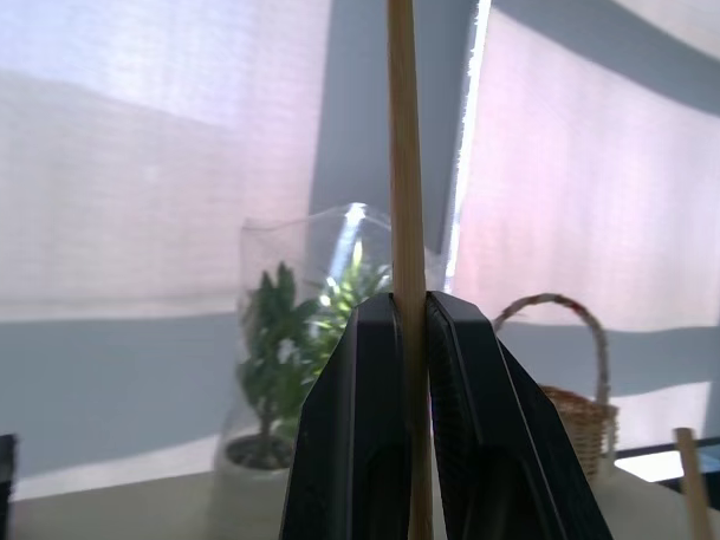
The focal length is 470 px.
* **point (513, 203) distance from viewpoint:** 32 inches
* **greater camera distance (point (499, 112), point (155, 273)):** Point (499, 112)
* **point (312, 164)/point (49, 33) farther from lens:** Point (312, 164)
